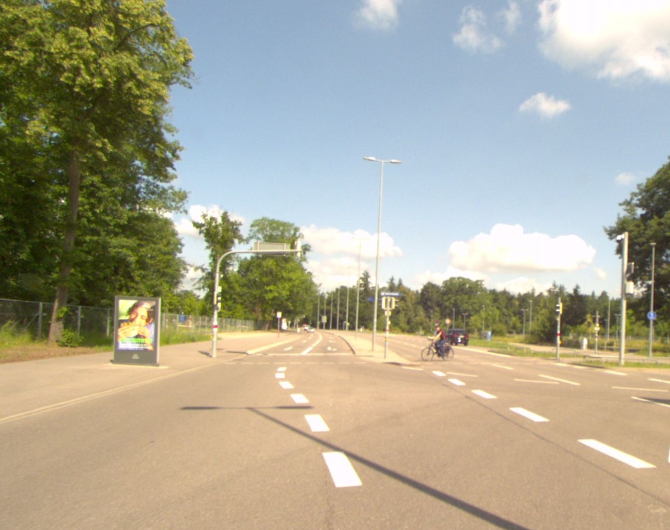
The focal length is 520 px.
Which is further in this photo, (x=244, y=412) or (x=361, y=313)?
(x=361, y=313)

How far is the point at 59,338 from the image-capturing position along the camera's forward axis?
81.1ft

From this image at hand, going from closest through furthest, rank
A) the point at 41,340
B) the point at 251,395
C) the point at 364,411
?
the point at 364,411 → the point at 251,395 → the point at 41,340

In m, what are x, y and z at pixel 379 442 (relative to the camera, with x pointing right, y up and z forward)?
(0.70, -2.62, 7.46)

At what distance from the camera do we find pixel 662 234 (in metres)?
39.9

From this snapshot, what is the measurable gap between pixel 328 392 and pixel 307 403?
1875 millimetres

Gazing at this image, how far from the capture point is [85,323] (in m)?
34.2

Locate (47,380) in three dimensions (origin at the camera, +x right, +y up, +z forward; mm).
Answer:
(-7290, -3182, 15364)

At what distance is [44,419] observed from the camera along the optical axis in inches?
400

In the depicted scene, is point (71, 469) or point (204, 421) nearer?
point (71, 469)

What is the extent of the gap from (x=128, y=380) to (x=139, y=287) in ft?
89.1

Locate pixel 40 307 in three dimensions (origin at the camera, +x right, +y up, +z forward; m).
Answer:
(-12.83, -2.20, 27.04)

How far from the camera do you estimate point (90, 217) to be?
35426mm

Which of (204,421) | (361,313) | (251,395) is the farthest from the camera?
(361,313)

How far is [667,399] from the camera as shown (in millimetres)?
11306

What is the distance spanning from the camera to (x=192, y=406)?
11.4 metres

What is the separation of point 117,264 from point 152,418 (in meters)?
33.7

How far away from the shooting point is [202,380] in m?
16.9

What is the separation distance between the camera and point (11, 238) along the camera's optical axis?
1045 inches

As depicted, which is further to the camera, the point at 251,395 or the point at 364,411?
the point at 251,395

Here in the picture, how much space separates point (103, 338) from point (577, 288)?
44.4 meters

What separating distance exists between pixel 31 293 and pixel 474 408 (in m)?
25.2

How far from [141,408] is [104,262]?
32.4 meters
